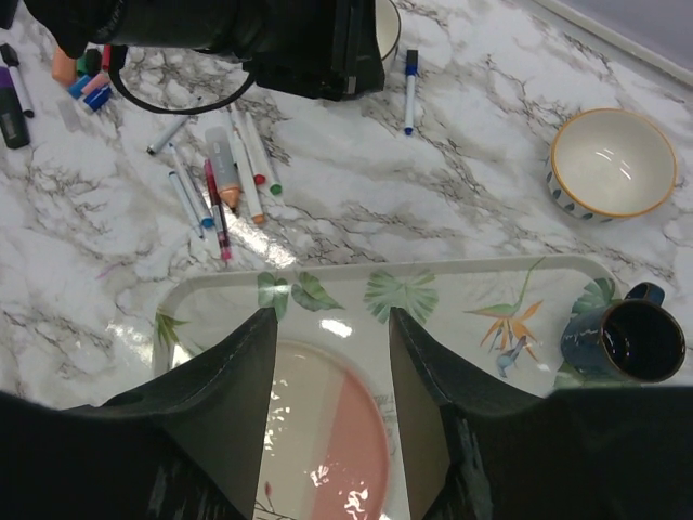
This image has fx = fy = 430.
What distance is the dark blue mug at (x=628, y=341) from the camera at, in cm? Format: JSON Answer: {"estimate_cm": 36.3}
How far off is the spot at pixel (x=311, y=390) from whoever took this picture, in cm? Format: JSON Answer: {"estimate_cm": 38.8}
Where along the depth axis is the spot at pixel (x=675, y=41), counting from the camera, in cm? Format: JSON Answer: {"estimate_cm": 47.1}
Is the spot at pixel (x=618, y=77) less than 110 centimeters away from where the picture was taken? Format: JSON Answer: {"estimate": true}
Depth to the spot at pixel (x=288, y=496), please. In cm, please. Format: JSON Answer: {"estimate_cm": 36.7}
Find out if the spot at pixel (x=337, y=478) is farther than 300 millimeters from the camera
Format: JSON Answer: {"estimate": true}
